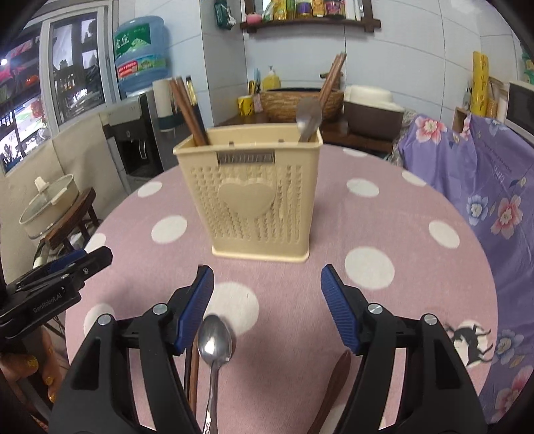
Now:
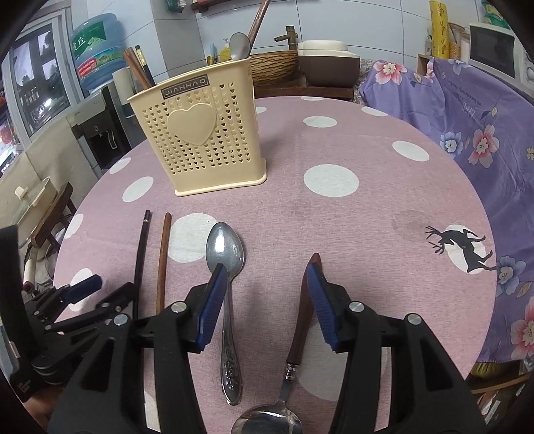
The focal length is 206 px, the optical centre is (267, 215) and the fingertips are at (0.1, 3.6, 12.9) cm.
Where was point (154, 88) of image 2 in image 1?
[210, 150]
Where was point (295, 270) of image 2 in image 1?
[326, 361]
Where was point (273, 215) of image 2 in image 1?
[312, 302]
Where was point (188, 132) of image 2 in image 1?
[240, 204]
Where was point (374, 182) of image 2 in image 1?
[407, 273]
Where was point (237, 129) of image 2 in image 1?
[294, 211]
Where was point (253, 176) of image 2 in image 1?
[297, 254]
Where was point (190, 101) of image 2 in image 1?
[249, 174]
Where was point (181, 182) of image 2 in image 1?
[221, 244]
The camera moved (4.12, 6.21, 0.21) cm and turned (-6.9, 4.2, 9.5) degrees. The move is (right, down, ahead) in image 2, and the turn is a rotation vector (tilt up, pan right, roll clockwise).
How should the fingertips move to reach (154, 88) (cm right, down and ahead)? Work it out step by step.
Same point in image 1: (210, 150)
Lens distortion: too large to triangulate
Depth ≈ 15.8 cm
Right of the camera ≈ -11.6 cm
Down from the camera ≈ -13.1 cm
From the fingertips = (right, down, depth) − fingertips = (-11.6, -13.1, 15.8) − (0.1, 3.6, 12.9) = (-11.7, -16.7, 2.9) cm
Between the fingers? no
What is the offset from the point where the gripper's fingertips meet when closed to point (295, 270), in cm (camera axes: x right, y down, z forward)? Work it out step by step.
Same point in image 1: (326, 361)
Lens distortion: too large to triangulate
Depth ≈ 17.3 cm
Right of the camera ≈ 2.5 cm
Down from the camera ≈ 4.8 cm
From the fingertips = (right, down, depth) − fingertips = (2.5, 4.8, 17.3) − (0.1, 3.6, 12.9) = (2.4, 1.2, 4.4) cm
Between the fingers? no
